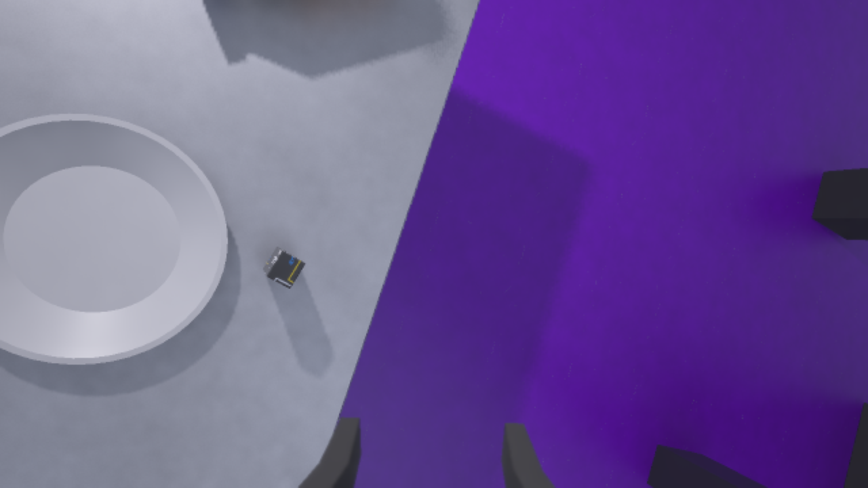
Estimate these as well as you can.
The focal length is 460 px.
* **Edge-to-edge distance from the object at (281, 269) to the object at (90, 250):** 26 millimetres
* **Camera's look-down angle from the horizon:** 67 degrees
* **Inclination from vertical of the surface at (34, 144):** 60 degrees
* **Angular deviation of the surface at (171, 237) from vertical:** 90 degrees
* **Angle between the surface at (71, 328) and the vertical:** 61 degrees
